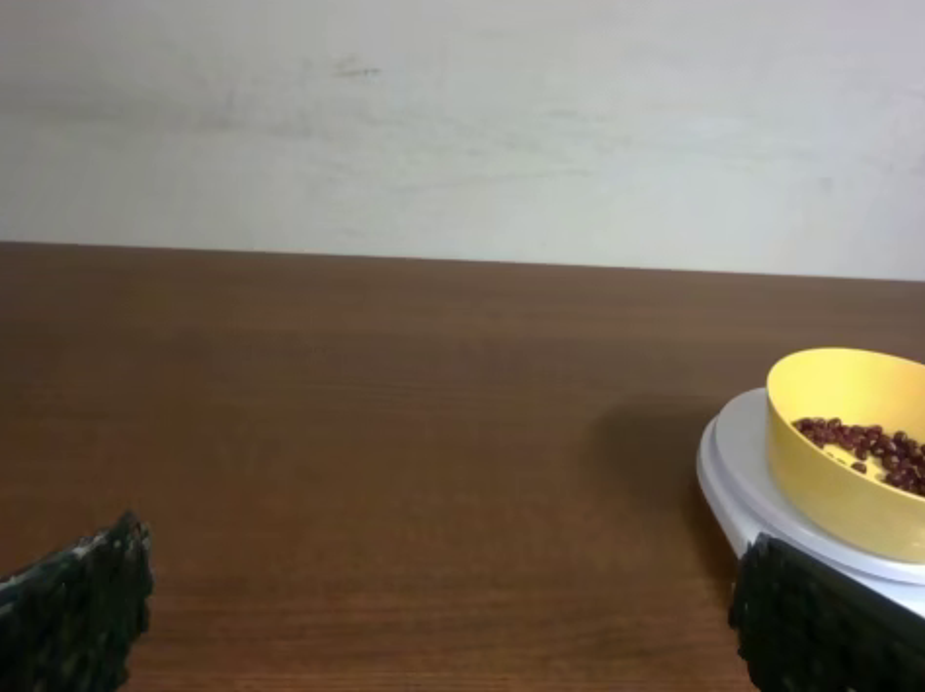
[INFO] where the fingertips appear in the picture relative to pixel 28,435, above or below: below
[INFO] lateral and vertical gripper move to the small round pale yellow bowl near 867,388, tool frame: 22.5 centimetres to the right, 10.1 centimetres down
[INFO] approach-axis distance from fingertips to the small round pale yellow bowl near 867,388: 22.6 centimetres
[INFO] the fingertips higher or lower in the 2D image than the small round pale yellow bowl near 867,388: lower
